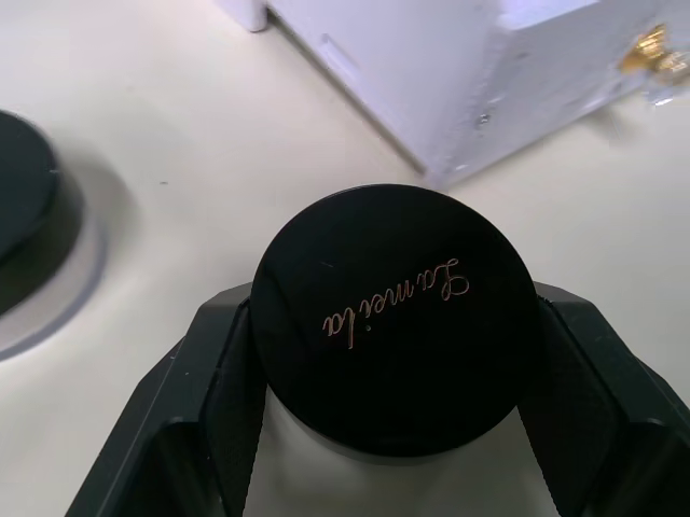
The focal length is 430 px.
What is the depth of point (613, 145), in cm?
14.1
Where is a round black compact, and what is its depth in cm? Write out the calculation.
Position in the image: (396, 329)
Endpoints: (263, 365), (529, 276)
Apparent size = √((529 − 263)² + (365 − 276)²) = 280 px
Real size ≈ 5.0 cm
Distance = focal length × real size / apparent size = 430 × 5.0 / 280 = 7.7 cm
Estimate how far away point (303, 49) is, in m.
0.160
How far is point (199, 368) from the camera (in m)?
0.062
